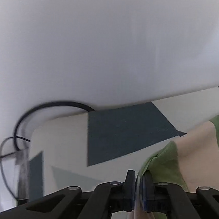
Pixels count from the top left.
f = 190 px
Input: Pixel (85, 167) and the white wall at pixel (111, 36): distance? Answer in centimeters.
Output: 14.6 centimeters or so.
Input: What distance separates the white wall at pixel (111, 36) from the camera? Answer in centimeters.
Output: It's roughly 21.2 centimeters from the lens.
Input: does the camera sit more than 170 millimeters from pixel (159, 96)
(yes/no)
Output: Yes.
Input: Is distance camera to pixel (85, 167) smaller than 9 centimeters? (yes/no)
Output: No.
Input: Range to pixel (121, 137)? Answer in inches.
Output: It's 8.1 inches away.
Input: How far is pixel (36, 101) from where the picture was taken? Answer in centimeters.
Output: It's 26.5 centimeters away.
